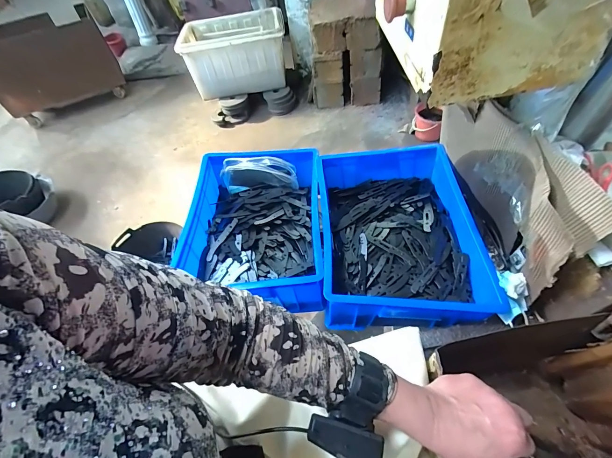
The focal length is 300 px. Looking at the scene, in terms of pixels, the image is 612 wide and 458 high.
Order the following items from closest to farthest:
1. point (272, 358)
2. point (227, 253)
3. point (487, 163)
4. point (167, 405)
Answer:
point (167, 405) < point (272, 358) < point (487, 163) < point (227, 253)

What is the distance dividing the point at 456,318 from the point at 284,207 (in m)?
0.455

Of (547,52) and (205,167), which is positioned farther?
(205,167)

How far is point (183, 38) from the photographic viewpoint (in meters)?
1.951

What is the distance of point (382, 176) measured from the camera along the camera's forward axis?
2.599ft

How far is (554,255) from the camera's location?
0.398 metres

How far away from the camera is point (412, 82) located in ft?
1.365

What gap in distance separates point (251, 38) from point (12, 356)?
1987 millimetres

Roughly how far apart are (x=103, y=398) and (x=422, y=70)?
0.445 meters

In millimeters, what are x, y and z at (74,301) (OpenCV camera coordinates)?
(-136, 43, 176)

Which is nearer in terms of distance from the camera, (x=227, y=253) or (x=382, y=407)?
(x=382, y=407)

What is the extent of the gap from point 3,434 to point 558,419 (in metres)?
0.674

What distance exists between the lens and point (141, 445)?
0.175 meters

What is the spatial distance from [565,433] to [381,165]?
60.5cm

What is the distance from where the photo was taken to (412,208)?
705 millimetres

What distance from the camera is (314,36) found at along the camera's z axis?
1.916 m

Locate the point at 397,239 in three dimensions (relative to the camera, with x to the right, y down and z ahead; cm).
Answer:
(20.3, 2.3, 66.6)

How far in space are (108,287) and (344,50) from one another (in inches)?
84.71

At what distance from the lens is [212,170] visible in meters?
0.795

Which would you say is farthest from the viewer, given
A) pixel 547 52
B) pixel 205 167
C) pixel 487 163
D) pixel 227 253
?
pixel 205 167

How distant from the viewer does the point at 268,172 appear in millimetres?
771

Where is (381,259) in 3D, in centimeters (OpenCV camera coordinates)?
(16.0, 6.4, 63.4)
